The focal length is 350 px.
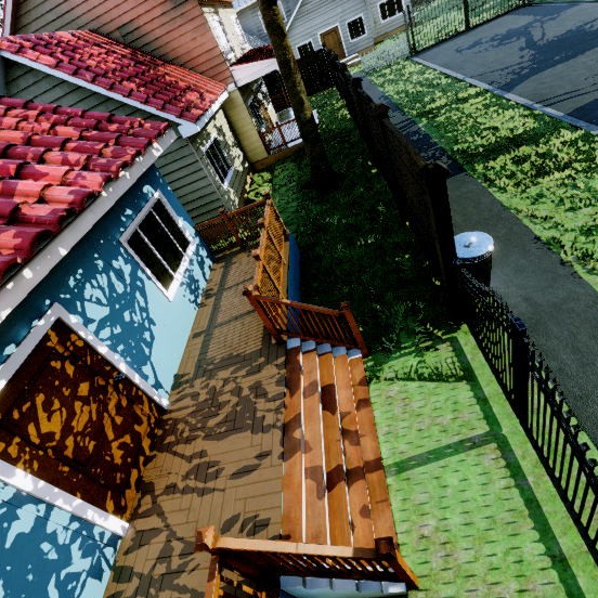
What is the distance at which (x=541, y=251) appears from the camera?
5.88 m

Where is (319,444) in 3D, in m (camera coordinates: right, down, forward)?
(0.24, 1.73, 4.22)

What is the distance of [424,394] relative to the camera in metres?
4.81

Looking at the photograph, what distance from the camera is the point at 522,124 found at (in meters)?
9.49

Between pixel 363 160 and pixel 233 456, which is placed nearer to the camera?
pixel 233 456

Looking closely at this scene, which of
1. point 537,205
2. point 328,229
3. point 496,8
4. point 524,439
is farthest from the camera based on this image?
point 496,8

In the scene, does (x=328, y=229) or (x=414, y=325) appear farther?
(x=328, y=229)

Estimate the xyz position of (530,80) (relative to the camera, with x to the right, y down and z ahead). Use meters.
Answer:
(7.92, -7.48, 11.47)

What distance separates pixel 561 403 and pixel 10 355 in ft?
16.3

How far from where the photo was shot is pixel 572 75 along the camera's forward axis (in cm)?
1054

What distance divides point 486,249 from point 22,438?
6089 millimetres

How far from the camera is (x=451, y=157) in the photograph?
9.46 metres

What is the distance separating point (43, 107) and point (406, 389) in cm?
803

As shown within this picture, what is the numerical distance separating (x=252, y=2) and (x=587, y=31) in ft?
76.9

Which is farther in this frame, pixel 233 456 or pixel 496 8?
pixel 496 8

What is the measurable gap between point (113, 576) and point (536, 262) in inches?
284

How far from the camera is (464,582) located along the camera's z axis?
3.35m

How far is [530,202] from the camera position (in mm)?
6930

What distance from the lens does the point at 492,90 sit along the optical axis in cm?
1204

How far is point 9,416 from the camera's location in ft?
11.2

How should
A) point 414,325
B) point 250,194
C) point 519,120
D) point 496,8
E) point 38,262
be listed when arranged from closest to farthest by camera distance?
point 38,262
point 414,325
point 519,120
point 250,194
point 496,8

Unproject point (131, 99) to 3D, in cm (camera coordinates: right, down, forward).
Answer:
(-427, -511, 868)

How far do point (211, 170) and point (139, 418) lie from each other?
26.2 feet
